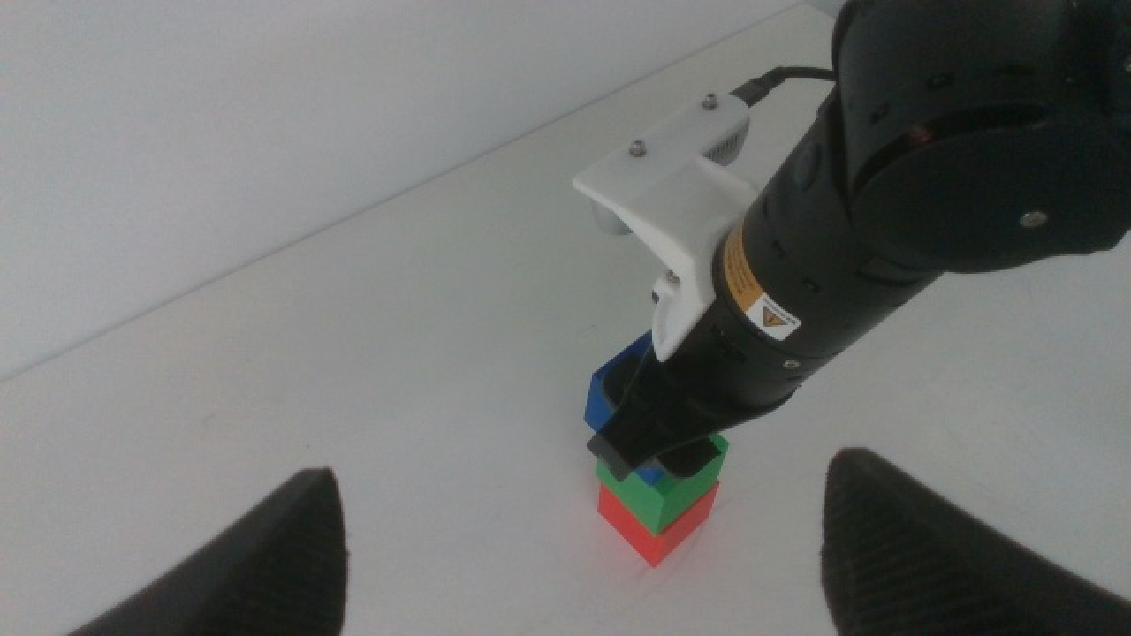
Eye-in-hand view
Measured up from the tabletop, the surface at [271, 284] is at 0 mm.
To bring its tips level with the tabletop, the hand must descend 370 mm.
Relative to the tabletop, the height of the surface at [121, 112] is 179 mm.
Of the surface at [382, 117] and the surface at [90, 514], the surface at [382, 117] is higher.
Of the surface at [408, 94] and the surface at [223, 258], the surface at [223, 258] is lower.
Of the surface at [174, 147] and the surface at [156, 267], the surface at [174, 147] is higher.
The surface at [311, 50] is 172 mm above the tabletop.
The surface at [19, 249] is 117 mm above the tabletop.
